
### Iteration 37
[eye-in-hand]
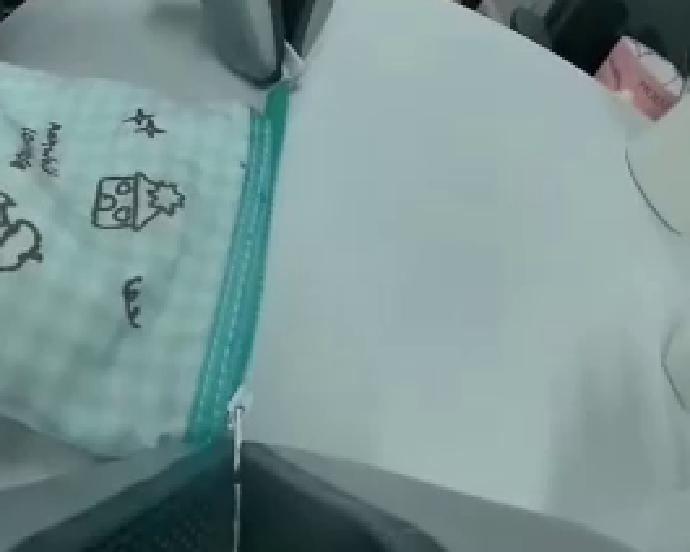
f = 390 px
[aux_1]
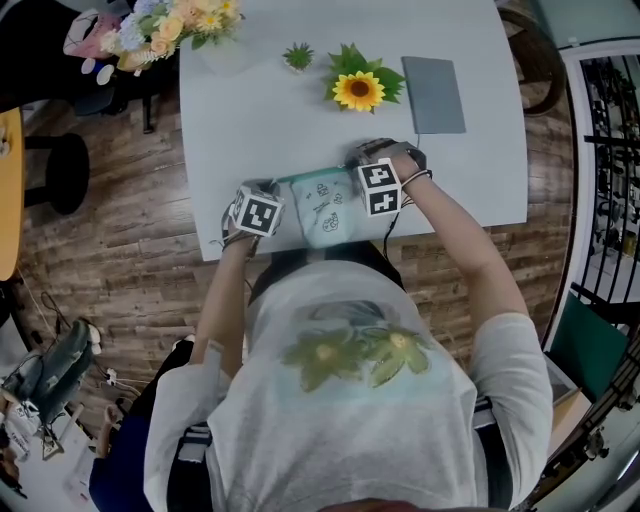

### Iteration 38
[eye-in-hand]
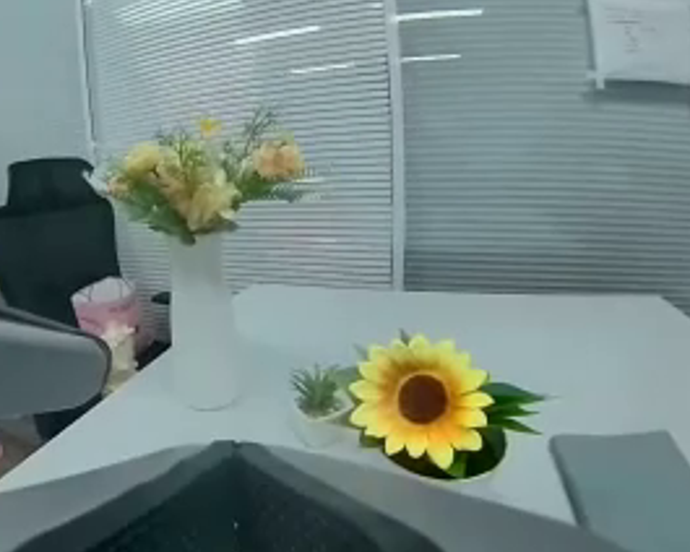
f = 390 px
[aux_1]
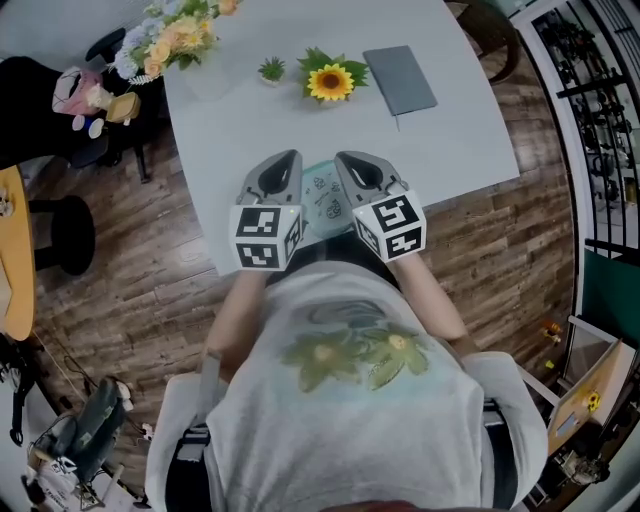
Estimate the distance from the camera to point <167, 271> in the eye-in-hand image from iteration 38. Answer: 52.3 inches.
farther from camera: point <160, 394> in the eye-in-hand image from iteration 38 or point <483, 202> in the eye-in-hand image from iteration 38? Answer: Point <483, 202> in the eye-in-hand image from iteration 38.
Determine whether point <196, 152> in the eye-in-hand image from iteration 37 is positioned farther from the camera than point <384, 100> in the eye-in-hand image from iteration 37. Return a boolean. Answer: False
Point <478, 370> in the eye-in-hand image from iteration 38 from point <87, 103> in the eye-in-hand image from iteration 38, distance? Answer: 60.9 inches.
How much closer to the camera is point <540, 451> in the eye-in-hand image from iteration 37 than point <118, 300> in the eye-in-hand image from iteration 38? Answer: 35.0 inches.
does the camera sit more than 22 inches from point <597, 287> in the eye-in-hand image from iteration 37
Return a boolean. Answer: False
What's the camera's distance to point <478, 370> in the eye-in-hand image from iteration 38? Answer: 10.9 inches.
